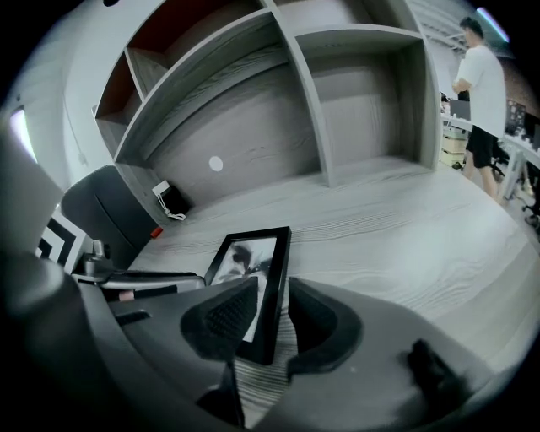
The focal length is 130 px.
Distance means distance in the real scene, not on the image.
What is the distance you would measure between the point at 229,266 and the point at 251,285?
8.0 centimetres

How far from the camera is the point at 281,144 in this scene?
311 millimetres

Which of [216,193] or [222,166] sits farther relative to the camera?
[216,193]

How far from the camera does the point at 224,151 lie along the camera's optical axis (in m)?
0.342

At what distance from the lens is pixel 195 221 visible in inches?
14.29

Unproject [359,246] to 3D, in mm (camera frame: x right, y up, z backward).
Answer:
(98, -35, -125)

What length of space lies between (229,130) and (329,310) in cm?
40.4

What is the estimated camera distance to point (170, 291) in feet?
0.303

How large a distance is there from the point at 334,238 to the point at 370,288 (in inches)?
2.80

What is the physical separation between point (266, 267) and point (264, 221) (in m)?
0.102

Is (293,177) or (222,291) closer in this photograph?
(222,291)

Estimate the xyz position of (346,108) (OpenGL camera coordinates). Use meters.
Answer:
(0.177, 0.257, -0.224)

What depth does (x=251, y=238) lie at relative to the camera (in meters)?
0.186

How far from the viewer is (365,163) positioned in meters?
0.267

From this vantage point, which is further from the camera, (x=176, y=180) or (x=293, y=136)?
(x=176, y=180)

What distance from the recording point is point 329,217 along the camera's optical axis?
0.178m

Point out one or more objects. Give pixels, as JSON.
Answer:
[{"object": "person", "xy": [483, 93]}]

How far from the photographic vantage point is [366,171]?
236 millimetres
